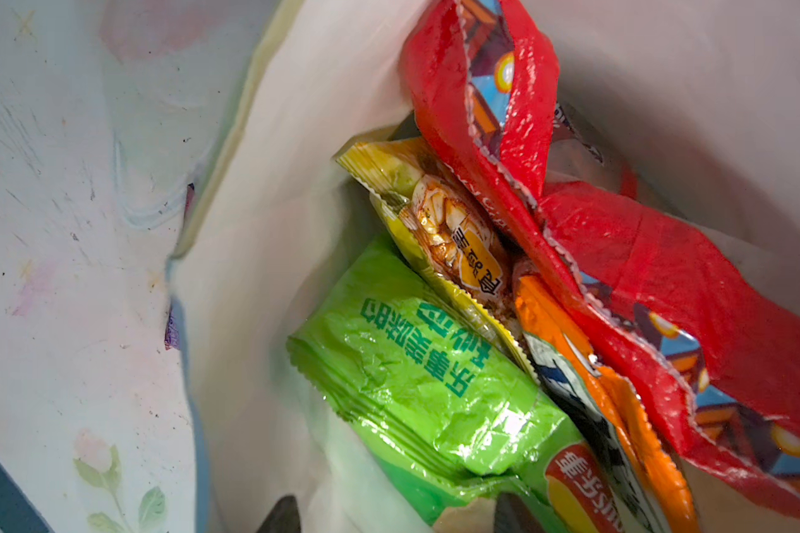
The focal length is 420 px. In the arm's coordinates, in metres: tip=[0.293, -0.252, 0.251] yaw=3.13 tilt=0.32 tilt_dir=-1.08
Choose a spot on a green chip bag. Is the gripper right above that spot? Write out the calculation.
Green chip bag: pixel (455, 420)
Spot straight below the gripper: (414, 401)
Offset right in the picture ≈ 0.014 m
Offset up in the picture ≈ -0.009 m
Picture right, in the arm's axes = (cos(yaw), sin(yaw)) = (cos(3.13), sin(3.13)) = (-1.000, 0.012)
Picture up, in the arm's axes = (-sin(yaw), cos(yaw)) = (-0.012, -1.000)
Move = offset right · picture right + offset up · picture up = 0.014 · (-1.000, 0.012) + (-0.009) · (-0.012, -1.000) = (-0.014, 0.009) m
Target = tip + move = (0.293, -0.252) + (-0.014, 0.009) = (0.279, -0.243) m
Length of the move = √((-0.014)² + 0.009²) = 0.017 m
Lined up (within 0.02 m)? 0.017 < 0.02, so yes
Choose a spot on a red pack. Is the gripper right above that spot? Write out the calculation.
Red pack: pixel (763, 397)
Spot straight below the gripper: (414, 401)
Offset right in the picture ≈ 0.105 m
Offset up in the picture ≈ 0.009 m
Picture right, in the arm's axes = (cos(yaw), sin(yaw)) = (cos(3.13), sin(3.13)) = (-1.000, 0.012)
Picture up, in the arm's axes = (-sin(yaw), cos(yaw)) = (-0.012, -1.000)
Move = offset right · picture right + offset up · picture up = 0.105 · (-1.000, 0.012) + 0.009 · (-0.012, -1.000) = (-0.105, -0.008) m
Target = tip + move = (0.293, -0.252) + (-0.105, -0.008) = (0.188, -0.260) m
Length of the move = √((-0.105)² + (-0.008)²) = 0.105 m
Lined up (within 0.02 m)? 0.105 ≥ 0.02, so no
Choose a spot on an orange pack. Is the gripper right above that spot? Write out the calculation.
Orange pack: pixel (594, 395)
Spot straight below the gripper: (414, 401)
Offset right in the picture ≈ 0.059 m
Offset up in the picture ≈ 0.004 m
Picture right, in the arm's axes = (cos(yaw), sin(yaw)) = (cos(3.13), sin(3.13)) = (-1.000, 0.012)
Picture up, in the arm's axes = (-sin(yaw), cos(yaw)) = (-0.012, -1.000)
Move = offset right · picture right + offset up · picture up = 0.059 · (-1.000, 0.012) + 0.004 · (-0.012, -1.000) = (-0.059, -0.003) m
Target = tip + move = (0.293, -0.252) + (-0.059, -0.003) = (0.234, -0.255) m
Length of the move = √((-0.059)² + (-0.003)²) = 0.059 m
Lined up (within 0.02 m)? 0.059 ≥ 0.02, so no
